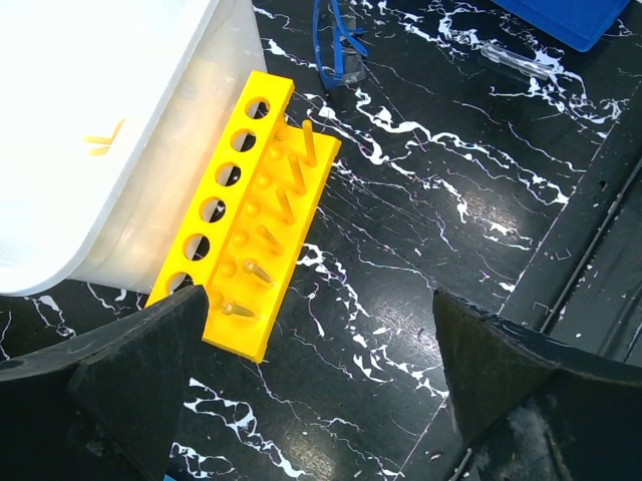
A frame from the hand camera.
- distance left right from fingers to the blue bin seen at column 576, row 22 in centimetres? Answer in JSON. Use signs: + is left.
- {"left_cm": -25.8}
- How far does the hand have to reach forward to get level with the blue bin seen at column 576, row 22 in centimetres? Answer in JSON.
- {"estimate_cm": 34.8}
